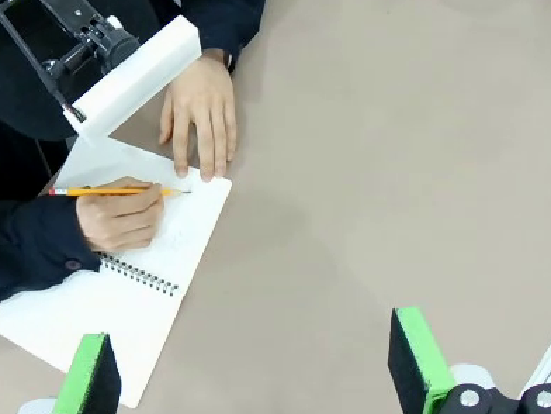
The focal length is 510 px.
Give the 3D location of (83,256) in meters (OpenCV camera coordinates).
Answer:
(-0.203, 0.055, 0.512)

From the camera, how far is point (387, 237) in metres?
0.55

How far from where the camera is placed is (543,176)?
0.56 meters

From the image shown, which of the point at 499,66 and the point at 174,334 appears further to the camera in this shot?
the point at 499,66

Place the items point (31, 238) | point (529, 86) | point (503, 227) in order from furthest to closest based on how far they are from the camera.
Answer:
point (529, 86), point (503, 227), point (31, 238)

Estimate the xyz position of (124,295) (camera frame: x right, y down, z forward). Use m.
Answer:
(-0.168, 0.100, 0.548)

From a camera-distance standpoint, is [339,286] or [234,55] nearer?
[339,286]

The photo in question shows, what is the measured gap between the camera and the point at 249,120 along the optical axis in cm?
59.1

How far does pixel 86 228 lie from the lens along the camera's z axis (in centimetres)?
49.8

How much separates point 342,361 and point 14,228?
38.3cm

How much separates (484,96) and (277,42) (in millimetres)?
267

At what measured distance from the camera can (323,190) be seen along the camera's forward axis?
567 millimetres

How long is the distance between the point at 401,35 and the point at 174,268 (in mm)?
397

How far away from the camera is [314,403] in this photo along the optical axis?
511 millimetres

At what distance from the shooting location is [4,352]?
0.54 meters

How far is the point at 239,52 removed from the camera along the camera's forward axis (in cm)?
61.1

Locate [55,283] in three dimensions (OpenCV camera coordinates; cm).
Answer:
(-24.8, 9.0, 53.6)

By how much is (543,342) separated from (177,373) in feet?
1.35

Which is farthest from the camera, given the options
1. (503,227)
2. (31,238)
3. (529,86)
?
(529,86)

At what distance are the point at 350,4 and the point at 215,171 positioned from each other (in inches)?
11.16

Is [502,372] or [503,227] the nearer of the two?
[502,372]

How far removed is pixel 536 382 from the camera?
624 millimetres

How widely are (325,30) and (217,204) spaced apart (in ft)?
0.85
